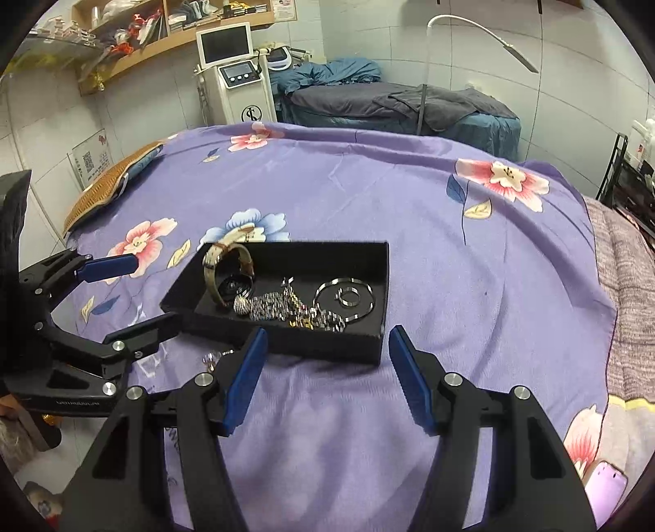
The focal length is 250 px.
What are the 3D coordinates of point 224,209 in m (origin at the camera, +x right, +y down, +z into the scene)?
(-0.168, -0.092, 0.384)

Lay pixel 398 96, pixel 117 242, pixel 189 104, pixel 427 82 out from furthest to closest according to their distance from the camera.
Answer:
pixel 189 104 > pixel 427 82 > pixel 398 96 > pixel 117 242

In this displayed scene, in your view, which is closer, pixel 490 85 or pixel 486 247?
pixel 486 247

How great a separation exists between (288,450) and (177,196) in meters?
0.497

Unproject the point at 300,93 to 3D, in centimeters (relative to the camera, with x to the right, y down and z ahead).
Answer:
(-17.4, -115.4, 139.5)

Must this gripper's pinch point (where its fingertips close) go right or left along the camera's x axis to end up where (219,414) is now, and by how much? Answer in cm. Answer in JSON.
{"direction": "left", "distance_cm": 3.4}

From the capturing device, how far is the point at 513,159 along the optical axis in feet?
2.604

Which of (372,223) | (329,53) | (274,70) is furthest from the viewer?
(329,53)

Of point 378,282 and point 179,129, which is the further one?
point 179,129

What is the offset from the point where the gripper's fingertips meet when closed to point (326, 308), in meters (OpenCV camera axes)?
(-0.001, 0.001, 0.090)

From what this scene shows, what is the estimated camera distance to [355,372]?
16.9 centimetres

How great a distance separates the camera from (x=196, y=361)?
0.638ft

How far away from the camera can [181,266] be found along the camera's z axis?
0.966 ft

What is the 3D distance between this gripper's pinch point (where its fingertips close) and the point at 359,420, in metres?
0.068

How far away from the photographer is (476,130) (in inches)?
25.71

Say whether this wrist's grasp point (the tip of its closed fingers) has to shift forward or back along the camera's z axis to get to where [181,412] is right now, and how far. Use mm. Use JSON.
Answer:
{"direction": "back", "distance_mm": 73}

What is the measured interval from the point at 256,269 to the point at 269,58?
2.270m

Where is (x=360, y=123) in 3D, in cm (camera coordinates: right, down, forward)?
(14.7, -62.5, 97.7)

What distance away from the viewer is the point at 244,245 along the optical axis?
0.242 meters

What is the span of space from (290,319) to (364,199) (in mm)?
206

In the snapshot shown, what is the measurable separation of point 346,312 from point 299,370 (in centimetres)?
6.5

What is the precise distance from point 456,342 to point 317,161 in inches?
16.23

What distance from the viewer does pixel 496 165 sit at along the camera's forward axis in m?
0.311

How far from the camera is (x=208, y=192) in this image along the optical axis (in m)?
0.436

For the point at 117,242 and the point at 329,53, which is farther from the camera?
the point at 329,53

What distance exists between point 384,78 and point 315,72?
0.546 meters

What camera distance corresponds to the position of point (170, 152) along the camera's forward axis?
682mm
